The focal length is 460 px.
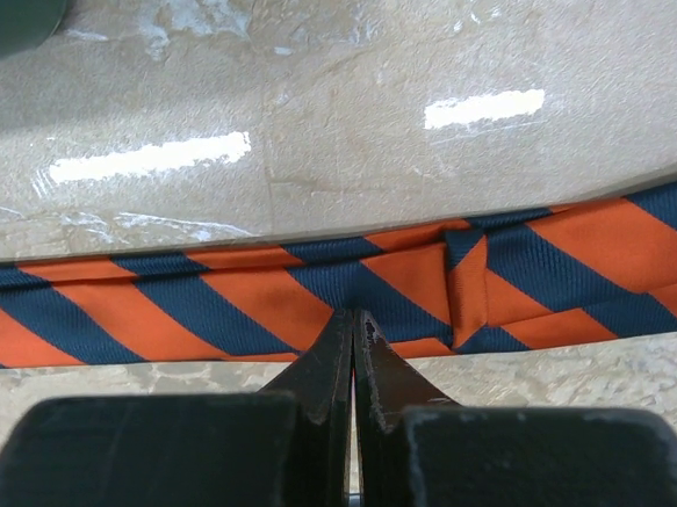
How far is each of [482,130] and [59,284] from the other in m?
0.149

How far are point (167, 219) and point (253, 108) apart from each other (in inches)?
1.93

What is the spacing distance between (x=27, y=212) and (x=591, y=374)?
220 mm

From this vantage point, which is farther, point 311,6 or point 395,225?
point 395,225

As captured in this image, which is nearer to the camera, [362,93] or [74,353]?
[362,93]

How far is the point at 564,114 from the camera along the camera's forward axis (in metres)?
0.129

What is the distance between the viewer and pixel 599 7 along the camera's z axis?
11.5cm

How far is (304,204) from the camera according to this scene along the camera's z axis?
0.149 meters

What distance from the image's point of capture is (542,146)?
134 millimetres

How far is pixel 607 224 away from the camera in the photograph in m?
0.138

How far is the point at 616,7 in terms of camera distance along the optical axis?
0.376 feet

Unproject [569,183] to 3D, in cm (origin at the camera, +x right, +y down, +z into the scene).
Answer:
(7.2, -2.2, 14.0)

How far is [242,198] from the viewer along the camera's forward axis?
149 mm

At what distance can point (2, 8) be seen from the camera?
9.4 cm

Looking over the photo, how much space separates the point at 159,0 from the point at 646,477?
0.138 metres

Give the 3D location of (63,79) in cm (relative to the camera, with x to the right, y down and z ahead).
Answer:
(-7.7, -4.9, 13.2)

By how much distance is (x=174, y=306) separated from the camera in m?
0.159

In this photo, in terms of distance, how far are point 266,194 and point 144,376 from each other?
0.340 feet

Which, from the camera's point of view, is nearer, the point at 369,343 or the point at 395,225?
the point at 369,343

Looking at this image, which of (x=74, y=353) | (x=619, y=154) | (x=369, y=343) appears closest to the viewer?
(x=369, y=343)

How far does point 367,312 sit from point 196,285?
0.192 ft

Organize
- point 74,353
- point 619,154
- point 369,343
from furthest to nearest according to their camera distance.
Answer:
point 74,353 → point 619,154 → point 369,343

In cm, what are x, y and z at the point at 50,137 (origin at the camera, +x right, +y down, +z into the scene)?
(-8.7, -3.5, 14.1)
